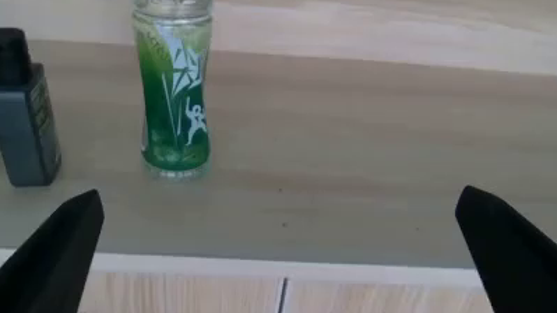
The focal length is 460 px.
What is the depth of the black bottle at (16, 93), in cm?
38.8
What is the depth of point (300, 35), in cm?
74.7
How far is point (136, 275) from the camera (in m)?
0.385
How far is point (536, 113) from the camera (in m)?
0.645
